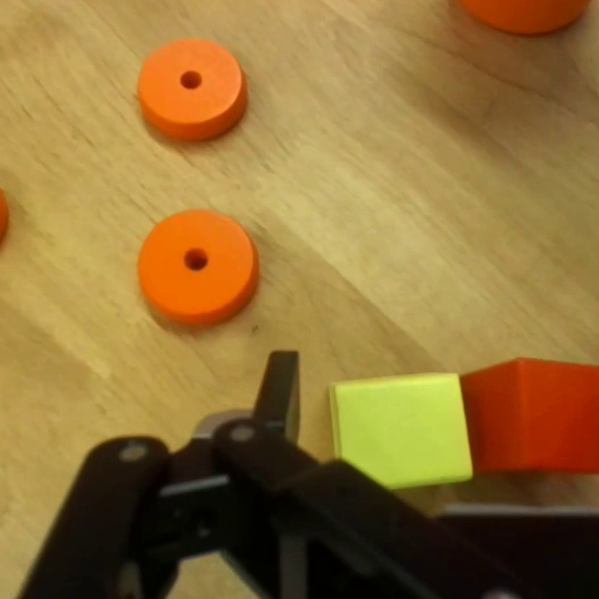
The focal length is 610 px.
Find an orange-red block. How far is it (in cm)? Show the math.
Position in the image: (541, 404)
Endpoints: (544, 360), (544, 470)
Size in the image = 470 - 360 = 110 px
Physical size ~ 2.9 cm
Distance from the camera = focal length * physical size / size in the image = 610 * 2.9 / 110 = 16.1 cm
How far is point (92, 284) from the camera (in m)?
0.195
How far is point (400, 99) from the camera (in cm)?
22.2
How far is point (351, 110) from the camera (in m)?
0.220
